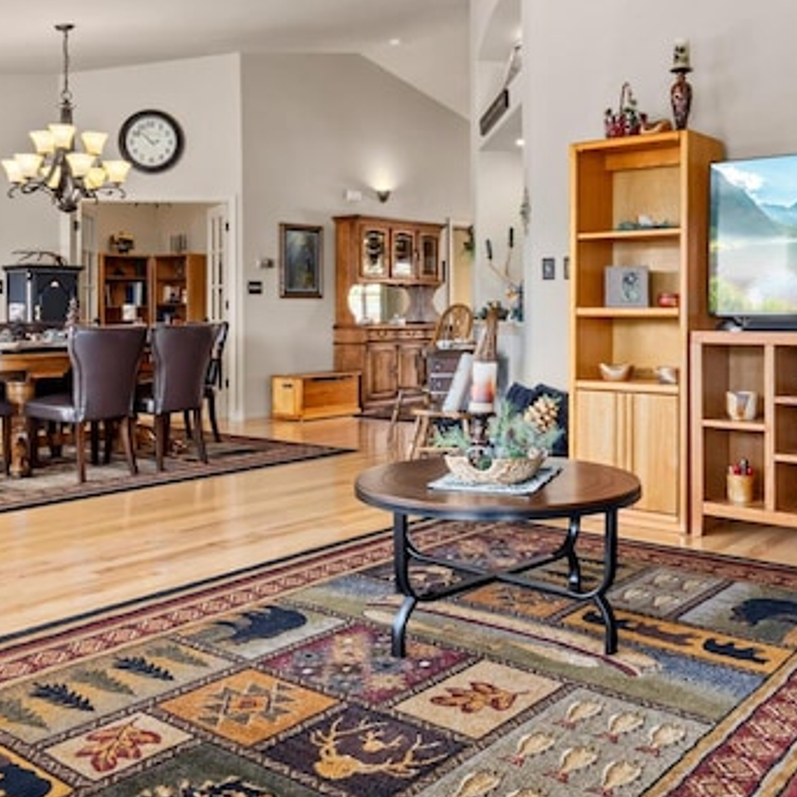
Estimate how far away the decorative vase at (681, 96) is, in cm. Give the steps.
Opposite edges: (681, 69), (681, 130)
Actual span: about 28.7 cm
Apparent span = 130 - 69 = 61 px
Focal length: about 980 px
Distance from the camera = focal length * actual span / apparent span = 980 * 28.7 / 61 = 461.1 cm
